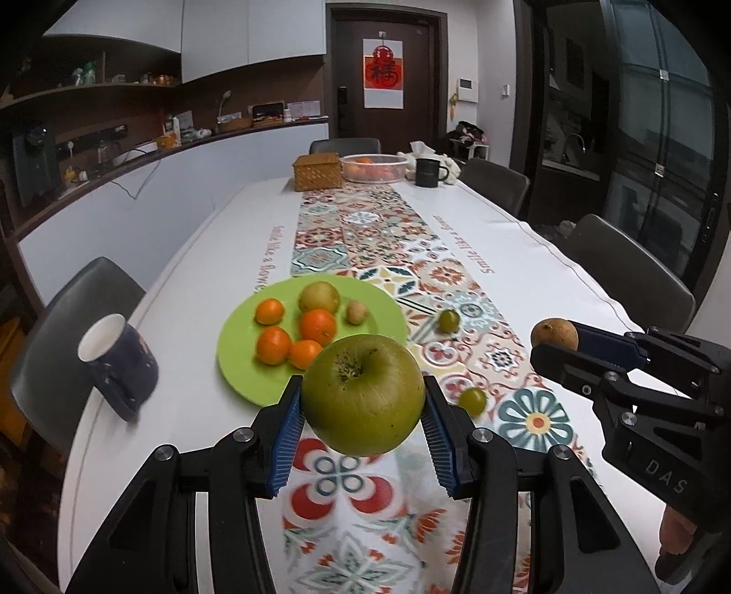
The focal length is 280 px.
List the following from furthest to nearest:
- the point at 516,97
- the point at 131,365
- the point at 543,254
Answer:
the point at 516,97, the point at 543,254, the point at 131,365

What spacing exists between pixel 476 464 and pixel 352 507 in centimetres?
16.3

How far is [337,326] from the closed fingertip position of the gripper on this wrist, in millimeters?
211

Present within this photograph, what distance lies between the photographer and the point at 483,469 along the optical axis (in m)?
0.06

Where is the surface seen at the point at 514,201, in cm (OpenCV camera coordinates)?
(46.1, -33.2, 71.8)

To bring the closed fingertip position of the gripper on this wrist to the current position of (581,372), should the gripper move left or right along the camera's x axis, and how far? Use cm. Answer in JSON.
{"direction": "right", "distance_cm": 10.2}

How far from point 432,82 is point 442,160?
1619 mm

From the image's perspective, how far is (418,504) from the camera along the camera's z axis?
0.596 feet

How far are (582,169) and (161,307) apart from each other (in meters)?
3.49

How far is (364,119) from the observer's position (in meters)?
1.95

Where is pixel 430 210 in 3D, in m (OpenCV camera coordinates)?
(0.177, -0.260, 0.686)

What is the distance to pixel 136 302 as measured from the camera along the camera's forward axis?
421mm

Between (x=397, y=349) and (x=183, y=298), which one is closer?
(x=397, y=349)

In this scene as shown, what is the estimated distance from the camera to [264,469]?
6.7 centimetres

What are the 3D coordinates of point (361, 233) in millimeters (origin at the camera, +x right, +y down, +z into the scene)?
(-2, -159, 567)

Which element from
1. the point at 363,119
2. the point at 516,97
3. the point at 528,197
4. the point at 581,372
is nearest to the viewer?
the point at 581,372

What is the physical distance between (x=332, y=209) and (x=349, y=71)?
1944 mm

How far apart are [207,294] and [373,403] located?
16.32 inches

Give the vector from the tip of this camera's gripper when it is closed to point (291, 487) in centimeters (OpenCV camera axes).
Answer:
(-5.8, 11.1, 6.4)

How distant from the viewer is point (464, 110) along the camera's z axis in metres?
1.80

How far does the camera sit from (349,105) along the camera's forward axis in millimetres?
1861

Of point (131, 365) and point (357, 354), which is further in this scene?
point (131, 365)

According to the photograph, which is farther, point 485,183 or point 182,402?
point 485,183

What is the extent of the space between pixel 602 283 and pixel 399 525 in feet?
1.90

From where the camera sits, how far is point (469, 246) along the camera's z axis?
0.52 meters

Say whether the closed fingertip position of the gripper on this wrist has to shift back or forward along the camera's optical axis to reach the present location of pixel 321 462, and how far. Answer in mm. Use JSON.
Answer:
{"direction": "forward", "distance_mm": 83}

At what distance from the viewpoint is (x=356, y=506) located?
0.18 meters
